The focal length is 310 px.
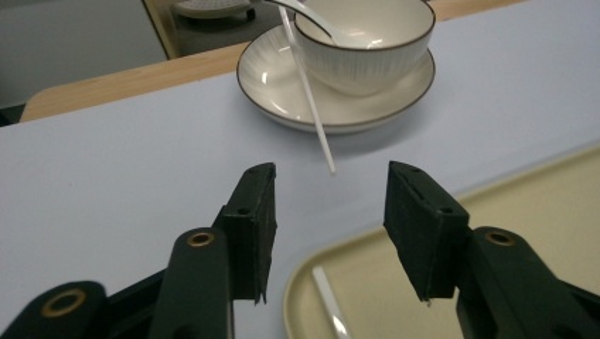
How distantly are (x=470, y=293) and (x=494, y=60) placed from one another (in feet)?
1.085

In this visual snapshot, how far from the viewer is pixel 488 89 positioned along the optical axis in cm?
29.0

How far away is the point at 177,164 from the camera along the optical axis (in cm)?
25.7

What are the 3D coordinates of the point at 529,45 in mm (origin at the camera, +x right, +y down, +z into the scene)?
(249, -134, 330)

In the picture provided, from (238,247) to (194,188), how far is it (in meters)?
0.178

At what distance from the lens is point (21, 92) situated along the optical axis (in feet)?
4.028

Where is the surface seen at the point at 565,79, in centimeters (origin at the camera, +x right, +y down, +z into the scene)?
(25.3, -8.6, 29.1)

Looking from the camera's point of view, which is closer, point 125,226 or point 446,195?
point 446,195

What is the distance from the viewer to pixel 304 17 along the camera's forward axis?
0.845 ft

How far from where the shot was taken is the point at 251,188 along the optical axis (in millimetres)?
88

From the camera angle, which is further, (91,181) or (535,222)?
(91,181)

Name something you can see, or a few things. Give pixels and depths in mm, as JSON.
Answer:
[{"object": "leaning chopstick", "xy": [307, 85], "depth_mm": 255}]

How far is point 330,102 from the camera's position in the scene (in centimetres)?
28.3

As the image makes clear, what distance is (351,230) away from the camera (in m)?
0.209

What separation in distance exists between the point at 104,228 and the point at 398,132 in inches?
9.57

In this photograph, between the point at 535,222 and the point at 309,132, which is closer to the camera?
the point at 535,222

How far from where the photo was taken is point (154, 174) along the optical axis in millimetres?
252

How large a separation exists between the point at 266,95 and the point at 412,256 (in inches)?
9.29
